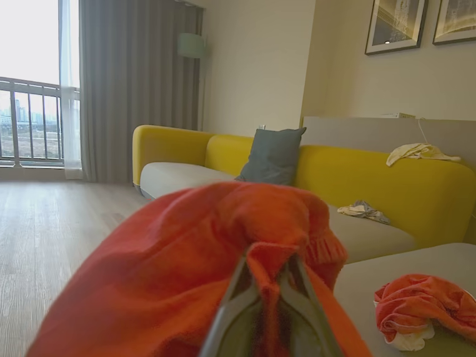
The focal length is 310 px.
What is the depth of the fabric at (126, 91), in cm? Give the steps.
True span ≈ 115.6 cm
Edges: (80, 91), (197, 91)
Span in pixels = 197 - 80 = 117 px
Depth = focal length * true span / span in pixels = 310 * 115.6 / 117 = 306.3 cm
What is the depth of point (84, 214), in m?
2.067
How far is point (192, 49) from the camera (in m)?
3.038
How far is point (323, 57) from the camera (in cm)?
220.5
